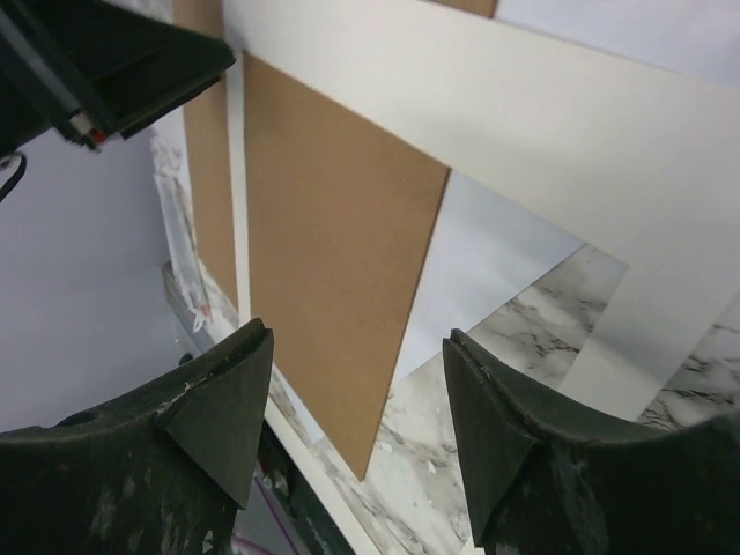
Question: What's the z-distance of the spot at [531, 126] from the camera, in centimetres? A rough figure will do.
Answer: It's roughly 14 centimetres from the lens.

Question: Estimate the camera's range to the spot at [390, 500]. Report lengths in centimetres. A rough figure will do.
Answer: The spot at [390, 500] sits about 30 centimetres away.

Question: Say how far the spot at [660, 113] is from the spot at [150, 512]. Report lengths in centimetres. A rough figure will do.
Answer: That's roughly 14 centimetres.

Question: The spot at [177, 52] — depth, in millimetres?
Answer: Roughly 240 millimetres from the viewpoint.

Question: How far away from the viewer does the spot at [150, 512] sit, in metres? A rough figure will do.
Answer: It's 0.07 metres away.

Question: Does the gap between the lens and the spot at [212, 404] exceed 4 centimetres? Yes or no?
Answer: Yes.

